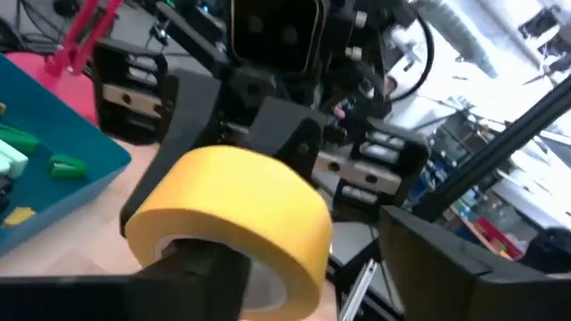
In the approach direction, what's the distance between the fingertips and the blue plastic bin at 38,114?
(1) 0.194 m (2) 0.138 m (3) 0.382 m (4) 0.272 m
4
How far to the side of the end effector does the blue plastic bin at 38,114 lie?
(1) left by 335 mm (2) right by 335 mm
1
